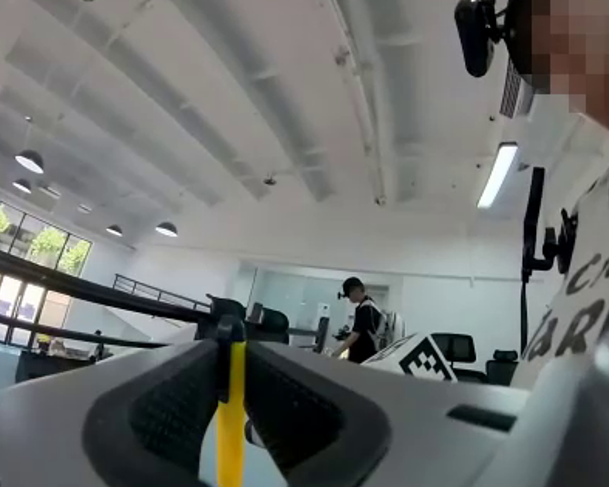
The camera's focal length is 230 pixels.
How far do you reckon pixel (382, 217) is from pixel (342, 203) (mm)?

Somewhere around 852 millimeters.

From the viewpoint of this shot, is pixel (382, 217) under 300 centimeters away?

no

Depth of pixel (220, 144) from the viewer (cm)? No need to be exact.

Looks like 394 centimeters.

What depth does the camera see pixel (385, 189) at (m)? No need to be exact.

Roughly 4.29 meters.

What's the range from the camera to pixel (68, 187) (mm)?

It's about 3958 millimeters away.

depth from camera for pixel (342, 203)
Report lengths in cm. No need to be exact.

I'd estimate 495 centimeters.

